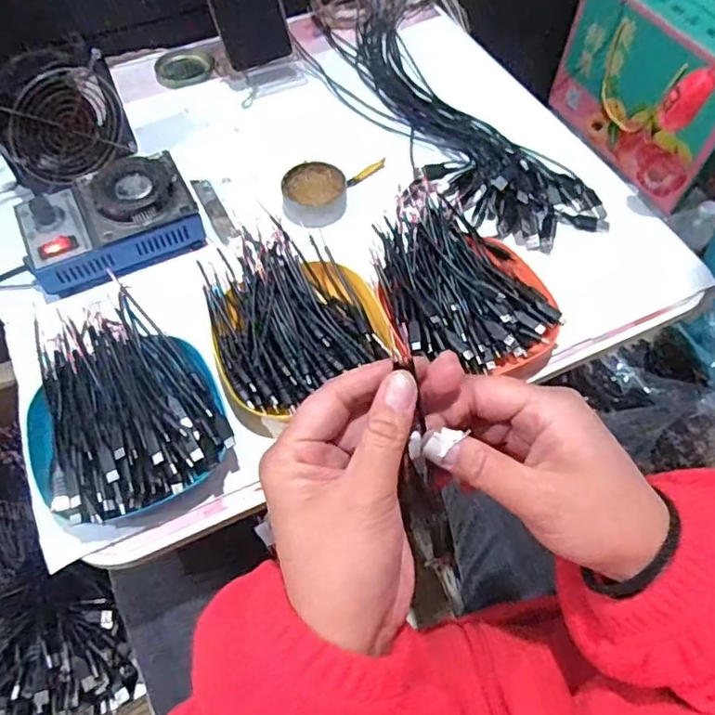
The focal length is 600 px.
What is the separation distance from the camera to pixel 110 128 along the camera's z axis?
60.3cm

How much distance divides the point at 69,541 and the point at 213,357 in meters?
0.166

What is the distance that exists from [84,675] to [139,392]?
1.284 ft

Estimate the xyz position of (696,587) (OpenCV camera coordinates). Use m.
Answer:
(0.148, 0.100, 0.259)

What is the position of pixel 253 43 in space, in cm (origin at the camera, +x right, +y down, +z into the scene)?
(-11.9, -35.9, 68.1)

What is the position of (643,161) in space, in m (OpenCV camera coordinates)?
(0.468, -0.322, 0.976)

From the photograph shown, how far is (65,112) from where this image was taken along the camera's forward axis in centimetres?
56.4

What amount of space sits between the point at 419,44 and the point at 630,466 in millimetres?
622

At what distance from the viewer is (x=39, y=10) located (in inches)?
25.82

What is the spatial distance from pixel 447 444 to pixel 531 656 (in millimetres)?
150

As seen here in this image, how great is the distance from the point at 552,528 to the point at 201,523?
10.62 inches

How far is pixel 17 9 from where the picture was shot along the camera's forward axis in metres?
0.645

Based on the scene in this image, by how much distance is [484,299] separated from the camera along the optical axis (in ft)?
1.616

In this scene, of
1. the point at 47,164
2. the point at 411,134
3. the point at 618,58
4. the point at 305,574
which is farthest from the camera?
the point at 618,58

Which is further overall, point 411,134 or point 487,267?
point 411,134

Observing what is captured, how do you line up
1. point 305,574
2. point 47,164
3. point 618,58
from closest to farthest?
1. point 305,574
2. point 47,164
3. point 618,58

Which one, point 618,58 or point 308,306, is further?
point 618,58

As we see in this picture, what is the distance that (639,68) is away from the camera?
0.907 meters

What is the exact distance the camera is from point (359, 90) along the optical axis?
69.0cm

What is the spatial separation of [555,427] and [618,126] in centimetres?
88.6

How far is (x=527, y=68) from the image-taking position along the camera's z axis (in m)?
1.089

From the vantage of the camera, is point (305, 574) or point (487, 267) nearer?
point (305, 574)

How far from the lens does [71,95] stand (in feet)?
1.847
